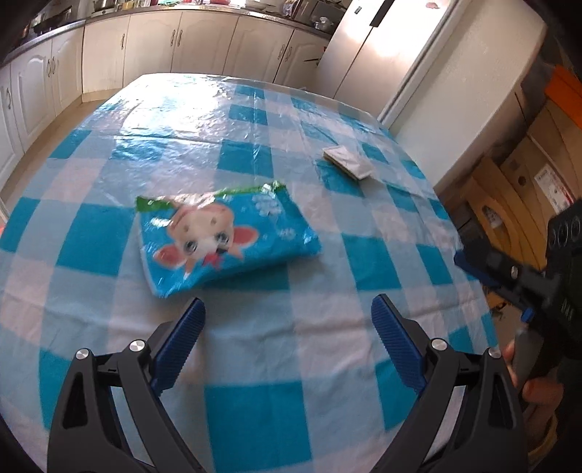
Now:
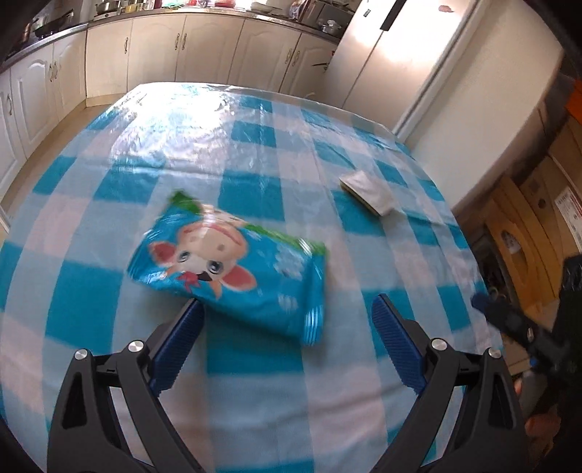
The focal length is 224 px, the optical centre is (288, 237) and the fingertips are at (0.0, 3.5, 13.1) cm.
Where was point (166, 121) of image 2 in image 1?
[172, 103]
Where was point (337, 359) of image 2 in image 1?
[320, 285]
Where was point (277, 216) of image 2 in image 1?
[268, 174]
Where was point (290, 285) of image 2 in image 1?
[281, 221]
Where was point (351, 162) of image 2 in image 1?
[335, 140]
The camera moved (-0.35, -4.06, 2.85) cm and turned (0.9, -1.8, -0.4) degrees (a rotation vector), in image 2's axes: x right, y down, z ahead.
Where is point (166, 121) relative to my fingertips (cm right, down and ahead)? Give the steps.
Match in image 1: (172, 103)
Lens distortion: too large to triangulate
Depth ≈ 21.6 cm
Right of the camera ≈ -14.8 cm
Down from the camera ≈ -14.1 cm
Offset = (right, down, depth) − fingertips = (-14.8, -14.1, 21.6) − (0.0, 3.5, 13.1) = (-14.8, -17.6, 8.5) cm
Between the fingers? no
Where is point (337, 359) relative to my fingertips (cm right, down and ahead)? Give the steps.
Match in image 1: (320, 285)
Lens distortion: too large to triangulate
Depth ≈ 12.4 cm
Right of the camera ≈ 3.1 cm
Down from the camera ≈ 7.7 cm
Offset = (right, down, depth) − fingertips = (3.1, 7.7, 12.4) − (0.0, 3.5, 13.1) = (3.1, 4.2, -0.7) cm
Between the fingers? no
